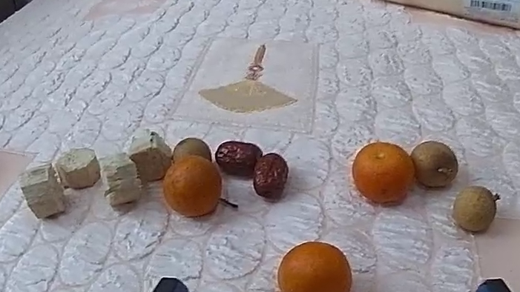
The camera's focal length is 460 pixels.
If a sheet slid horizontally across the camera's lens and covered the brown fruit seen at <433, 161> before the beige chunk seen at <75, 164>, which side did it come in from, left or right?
right
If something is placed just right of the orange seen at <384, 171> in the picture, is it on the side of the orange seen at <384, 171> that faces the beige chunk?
no
